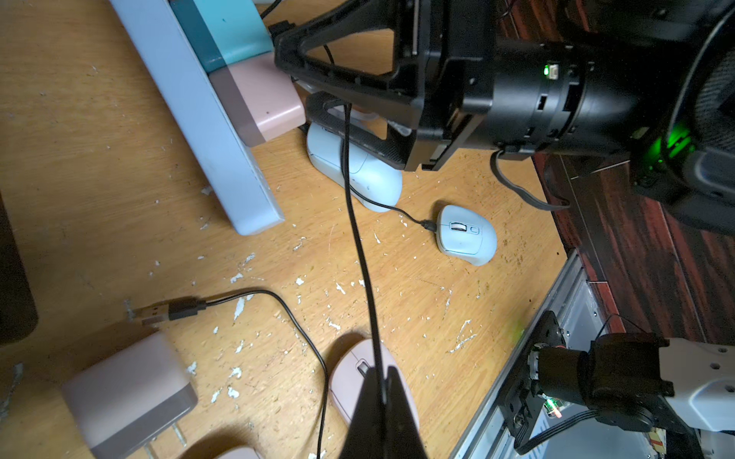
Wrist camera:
- is the spot at pixel [606, 85] more distant from the lens than the spot at pixel [388, 357]
- Nope
- is the spot at pixel [464, 360] more distant from the lens than the spot at pixel [547, 131]
- Yep
- Please tell me the depth of the spot at pixel [251, 191] as seen from the camera. Answer in inches.
- Approximately 6.2 inches.
- Find the distance between the spot at pixel [185, 379] and the camera. Answer in inches.
- It's 5.6 inches away.
- Tell me the distance from the camera to the spot at pixel [571, 45]. Answer in inches.
- Maybe 5.2 inches.
- distance from the spot at pixel [606, 85] to the spot at pixel [547, 131] in inches?
- The distance is about 1.2 inches.
